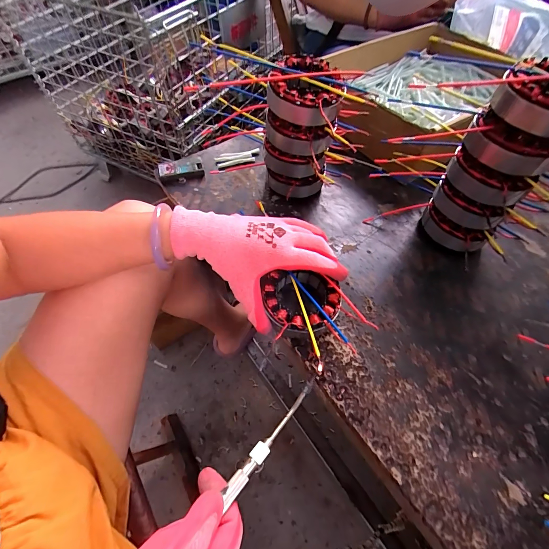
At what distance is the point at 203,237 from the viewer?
0.29m

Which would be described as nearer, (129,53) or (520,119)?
(520,119)

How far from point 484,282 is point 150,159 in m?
1.10

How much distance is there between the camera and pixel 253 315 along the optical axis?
30.5cm

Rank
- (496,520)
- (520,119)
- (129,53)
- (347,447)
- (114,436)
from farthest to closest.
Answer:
(129,53) > (347,447) > (114,436) > (520,119) > (496,520)

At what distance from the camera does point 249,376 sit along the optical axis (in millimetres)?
848

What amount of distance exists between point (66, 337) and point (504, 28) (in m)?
0.86

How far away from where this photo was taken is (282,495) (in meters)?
0.70

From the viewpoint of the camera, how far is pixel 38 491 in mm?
262

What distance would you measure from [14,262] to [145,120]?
34.54 inches

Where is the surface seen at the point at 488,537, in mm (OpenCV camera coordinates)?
(174, 214, 242)

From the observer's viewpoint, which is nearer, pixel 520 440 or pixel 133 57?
pixel 520 440

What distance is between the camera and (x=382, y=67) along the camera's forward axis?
0.56 meters

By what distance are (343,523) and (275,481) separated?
170mm

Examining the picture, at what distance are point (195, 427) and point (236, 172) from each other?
0.67 m

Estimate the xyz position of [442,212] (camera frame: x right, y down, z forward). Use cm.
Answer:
(21.2, -7.8, 37.5)

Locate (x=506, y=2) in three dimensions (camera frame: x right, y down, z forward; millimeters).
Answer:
(411, -481, 525)

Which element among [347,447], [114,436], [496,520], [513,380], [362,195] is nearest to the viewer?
[496,520]

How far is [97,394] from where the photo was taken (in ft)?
1.15

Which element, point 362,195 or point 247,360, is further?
point 247,360

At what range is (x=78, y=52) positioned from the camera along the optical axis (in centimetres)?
92.1

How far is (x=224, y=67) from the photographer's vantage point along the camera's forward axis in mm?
963

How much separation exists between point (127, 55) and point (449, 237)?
1181mm
